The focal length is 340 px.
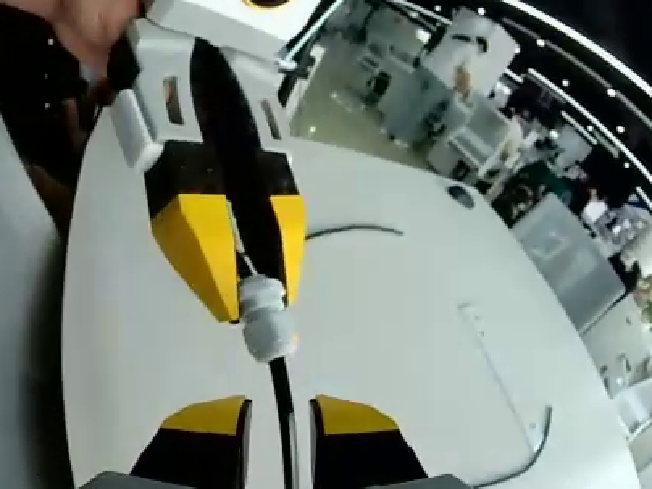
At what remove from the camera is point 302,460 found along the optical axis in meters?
0.263

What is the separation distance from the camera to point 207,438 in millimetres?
75

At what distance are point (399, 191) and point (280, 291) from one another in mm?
686

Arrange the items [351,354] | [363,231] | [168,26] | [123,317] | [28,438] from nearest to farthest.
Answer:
[168,26] → [28,438] → [123,317] → [351,354] → [363,231]

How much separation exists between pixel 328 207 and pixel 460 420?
1.286 ft

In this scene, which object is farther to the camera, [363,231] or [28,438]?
[363,231]

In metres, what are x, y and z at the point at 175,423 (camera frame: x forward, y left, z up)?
(0.079, 0.040, -0.051)

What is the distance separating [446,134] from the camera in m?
3.032

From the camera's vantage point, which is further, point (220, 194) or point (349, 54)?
point (349, 54)

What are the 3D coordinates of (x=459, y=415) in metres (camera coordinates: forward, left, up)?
(0.392, -0.186, -0.225)

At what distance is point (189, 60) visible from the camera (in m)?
0.126

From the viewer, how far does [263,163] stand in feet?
0.470

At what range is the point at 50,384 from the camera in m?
0.200

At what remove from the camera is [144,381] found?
242 millimetres

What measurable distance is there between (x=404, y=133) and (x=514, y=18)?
2.898 meters

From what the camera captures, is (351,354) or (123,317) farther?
(351,354)

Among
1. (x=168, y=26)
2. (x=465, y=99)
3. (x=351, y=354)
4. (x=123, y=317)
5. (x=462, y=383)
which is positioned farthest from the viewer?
(x=465, y=99)

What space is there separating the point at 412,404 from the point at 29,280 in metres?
0.437

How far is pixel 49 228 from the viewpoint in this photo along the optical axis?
0.280 m

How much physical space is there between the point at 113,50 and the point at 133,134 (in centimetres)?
5.4

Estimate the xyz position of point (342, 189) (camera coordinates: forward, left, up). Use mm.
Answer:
(639, -33, 103)

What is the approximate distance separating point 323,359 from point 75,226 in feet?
1.020

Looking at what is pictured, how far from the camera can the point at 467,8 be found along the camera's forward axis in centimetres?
392.9
